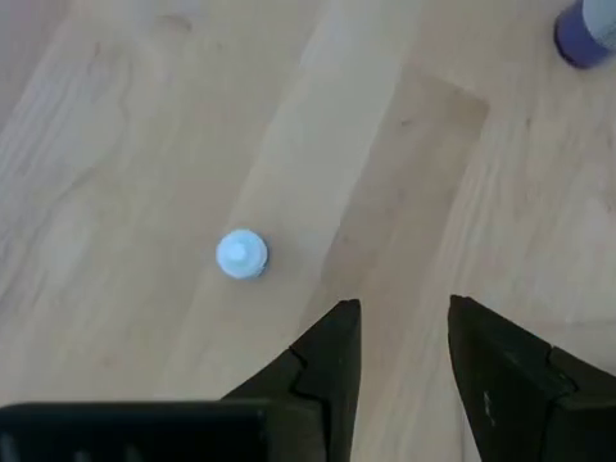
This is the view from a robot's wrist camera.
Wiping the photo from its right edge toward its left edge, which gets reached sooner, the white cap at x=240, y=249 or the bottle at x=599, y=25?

the bottle

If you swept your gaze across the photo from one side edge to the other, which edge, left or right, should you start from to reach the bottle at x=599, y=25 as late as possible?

left

